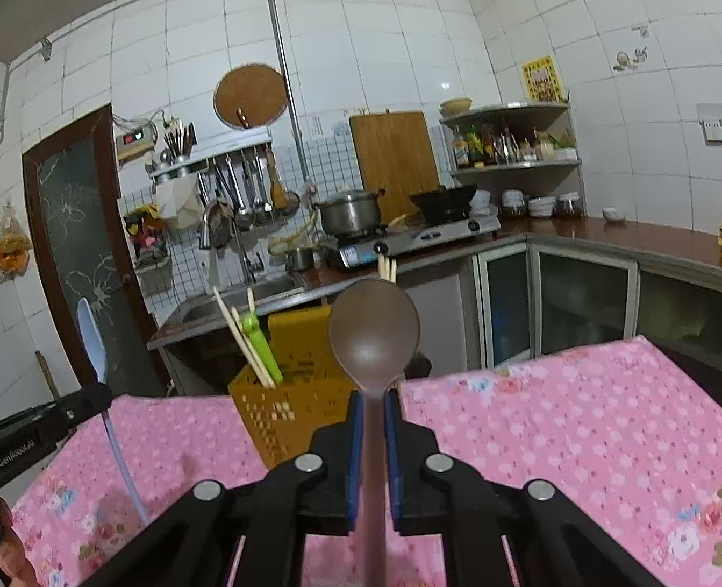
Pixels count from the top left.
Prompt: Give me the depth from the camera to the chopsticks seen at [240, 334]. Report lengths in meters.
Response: The chopsticks seen at [240, 334] sits about 0.335 meters away.

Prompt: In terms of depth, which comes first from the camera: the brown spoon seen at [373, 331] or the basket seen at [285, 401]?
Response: The brown spoon, by the look of it.

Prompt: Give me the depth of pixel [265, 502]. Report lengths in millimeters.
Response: 61 millimeters from the camera.

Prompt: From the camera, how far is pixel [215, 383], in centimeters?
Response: About 131.4 centimeters from the camera.

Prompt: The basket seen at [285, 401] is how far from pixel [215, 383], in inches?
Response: Around 47.9 inches, point to point.

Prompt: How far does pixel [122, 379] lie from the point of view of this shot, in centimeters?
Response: 144.5 centimeters from the camera.

